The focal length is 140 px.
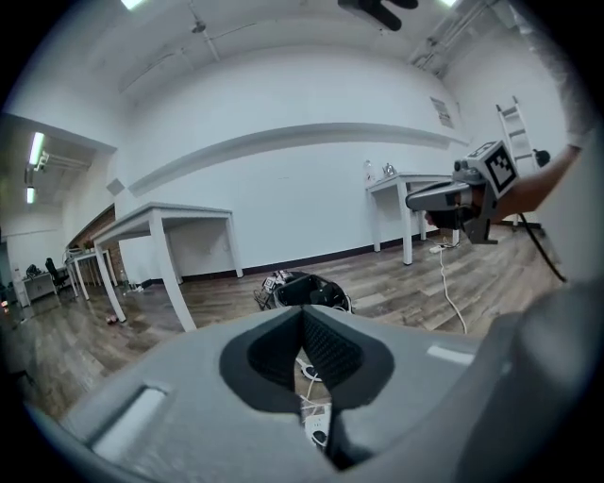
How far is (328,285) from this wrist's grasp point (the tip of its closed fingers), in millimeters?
718

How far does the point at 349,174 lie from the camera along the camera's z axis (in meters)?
1.489

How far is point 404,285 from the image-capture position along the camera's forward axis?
795 millimetres

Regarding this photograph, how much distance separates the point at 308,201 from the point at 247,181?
70.4 centimetres

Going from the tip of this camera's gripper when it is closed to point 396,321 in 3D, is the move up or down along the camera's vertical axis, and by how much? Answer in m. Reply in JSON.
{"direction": "down", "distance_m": 0.338}

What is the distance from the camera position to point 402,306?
625 millimetres

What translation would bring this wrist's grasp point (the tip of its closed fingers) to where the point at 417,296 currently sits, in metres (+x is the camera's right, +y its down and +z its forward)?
(0.655, 0.283, 0.539)

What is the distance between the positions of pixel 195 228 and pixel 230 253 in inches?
21.22

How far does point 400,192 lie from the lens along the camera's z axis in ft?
3.265

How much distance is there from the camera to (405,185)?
967 millimetres

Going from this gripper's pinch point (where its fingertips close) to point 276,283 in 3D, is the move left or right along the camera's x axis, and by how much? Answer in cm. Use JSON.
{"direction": "left", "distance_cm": 16.5}

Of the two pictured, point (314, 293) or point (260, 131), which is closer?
point (314, 293)

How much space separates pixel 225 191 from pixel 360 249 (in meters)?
1.693

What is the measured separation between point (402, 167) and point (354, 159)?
2.268 ft

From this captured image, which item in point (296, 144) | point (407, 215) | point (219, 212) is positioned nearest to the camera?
point (407, 215)

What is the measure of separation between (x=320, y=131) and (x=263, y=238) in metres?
1.385

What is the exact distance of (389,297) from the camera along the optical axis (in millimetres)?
729

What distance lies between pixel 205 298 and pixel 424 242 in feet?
8.136

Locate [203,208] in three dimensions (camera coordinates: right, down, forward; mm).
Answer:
(-764, -235, 968)

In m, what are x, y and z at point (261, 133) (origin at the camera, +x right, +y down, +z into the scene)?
(-0.420, -1.107, 1.277)

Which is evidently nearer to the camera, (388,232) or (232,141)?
(232,141)

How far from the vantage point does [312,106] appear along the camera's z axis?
123.0 cm

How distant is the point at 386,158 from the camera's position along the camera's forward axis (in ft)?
4.859

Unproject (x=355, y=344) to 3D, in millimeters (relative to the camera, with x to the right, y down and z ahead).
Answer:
(29, 57, 63)

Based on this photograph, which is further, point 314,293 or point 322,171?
point 322,171

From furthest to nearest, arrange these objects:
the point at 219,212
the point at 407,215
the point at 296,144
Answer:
the point at 296,144 > the point at 219,212 > the point at 407,215

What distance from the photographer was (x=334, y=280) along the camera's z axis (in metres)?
1.101
